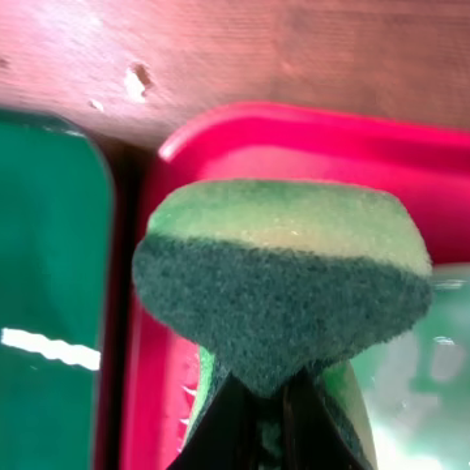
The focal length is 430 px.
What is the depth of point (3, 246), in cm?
19.2
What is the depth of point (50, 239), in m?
0.189
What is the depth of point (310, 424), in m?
0.066
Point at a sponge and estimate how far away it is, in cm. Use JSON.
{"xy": [280, 269], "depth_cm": 7.4}
